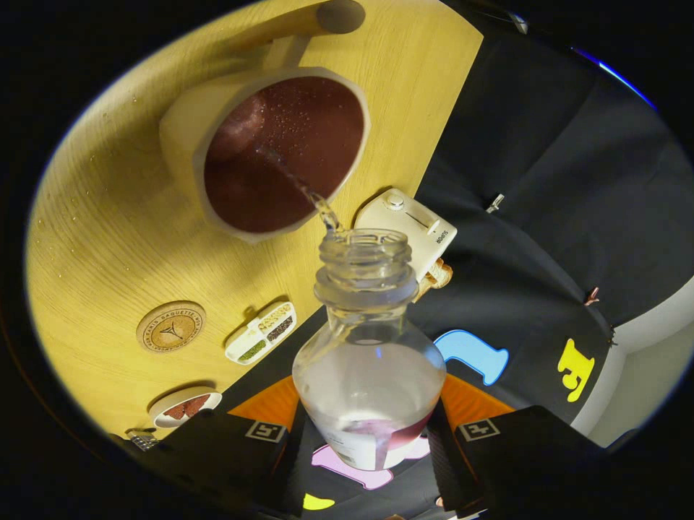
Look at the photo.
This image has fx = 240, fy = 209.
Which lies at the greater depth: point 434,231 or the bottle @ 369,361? point 434,231
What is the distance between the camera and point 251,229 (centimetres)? 8.7cm
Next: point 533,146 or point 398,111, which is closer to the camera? point 398,111
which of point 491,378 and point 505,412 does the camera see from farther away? point 491,378
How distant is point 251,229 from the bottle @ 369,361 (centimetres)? 7.2cm
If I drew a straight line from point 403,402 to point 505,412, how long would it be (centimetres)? 4.7cm
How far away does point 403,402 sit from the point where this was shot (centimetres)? 7.1cm
